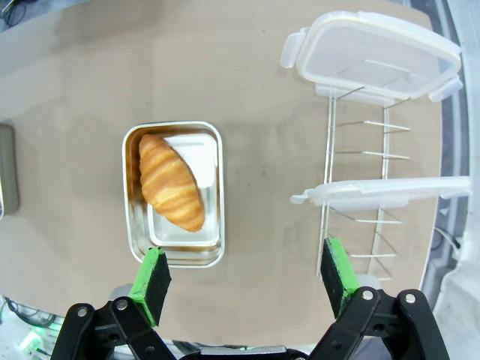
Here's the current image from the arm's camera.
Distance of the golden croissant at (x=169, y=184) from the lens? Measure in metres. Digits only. 0.335
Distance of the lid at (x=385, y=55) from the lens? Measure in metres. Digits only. 0.243
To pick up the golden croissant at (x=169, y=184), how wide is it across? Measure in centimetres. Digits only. 7.0
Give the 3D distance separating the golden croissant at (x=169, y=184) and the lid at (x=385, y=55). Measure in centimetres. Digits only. 29.8
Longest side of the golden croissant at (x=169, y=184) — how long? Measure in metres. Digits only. 0.132
